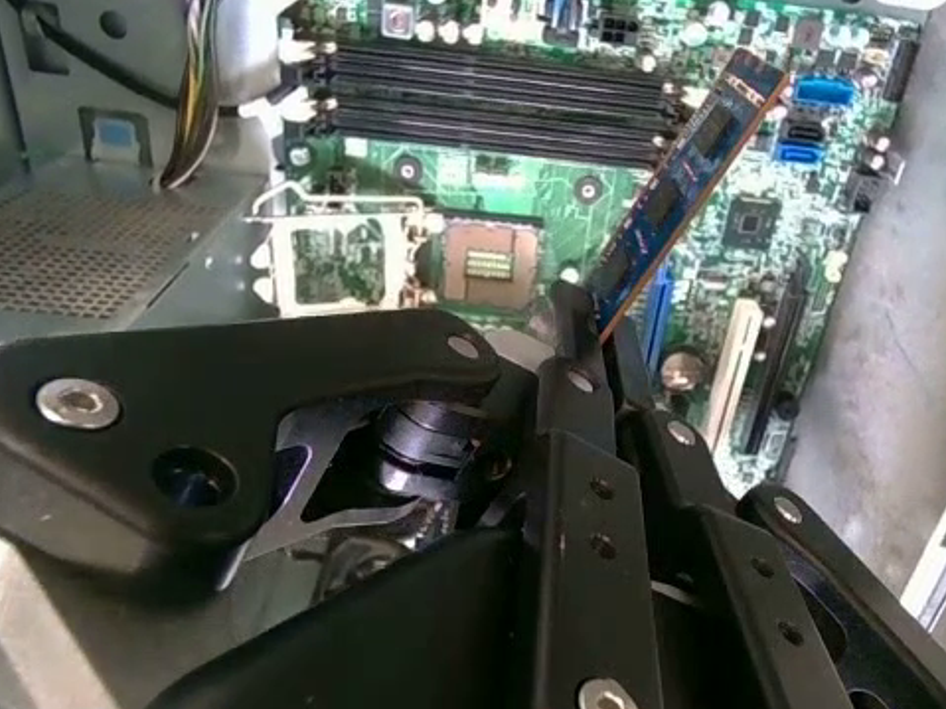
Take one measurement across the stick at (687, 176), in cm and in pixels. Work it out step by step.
Real size ≈ 5.4 cm
Opposite edges: (599, 309), (764, 63)
Size in pixels = sqrt((764 - 599)^2 + (309 - 63)^2) = 296 px
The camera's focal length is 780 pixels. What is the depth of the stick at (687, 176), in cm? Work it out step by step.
Distance from the camera = focal length * real size / size in pixels = 780 * 5.4 / 296 = 14.2 cm
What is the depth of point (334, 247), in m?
0.336
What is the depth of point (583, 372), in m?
0.132
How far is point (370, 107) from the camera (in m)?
0.303
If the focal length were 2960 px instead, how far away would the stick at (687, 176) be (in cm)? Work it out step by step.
Distance from the camera = focal length * real size / size in pixels = 2960 * 5.4 / 296 = 54.0 cm
